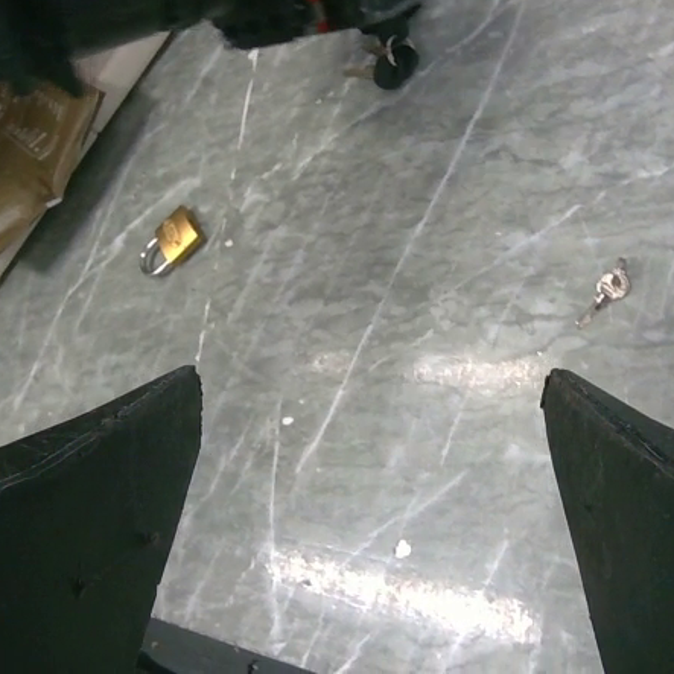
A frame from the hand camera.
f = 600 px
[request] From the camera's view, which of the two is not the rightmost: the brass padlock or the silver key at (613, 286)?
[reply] the brass padlock
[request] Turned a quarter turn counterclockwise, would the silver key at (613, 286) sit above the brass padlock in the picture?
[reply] yes
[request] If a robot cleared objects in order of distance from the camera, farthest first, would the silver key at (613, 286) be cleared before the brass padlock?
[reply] no
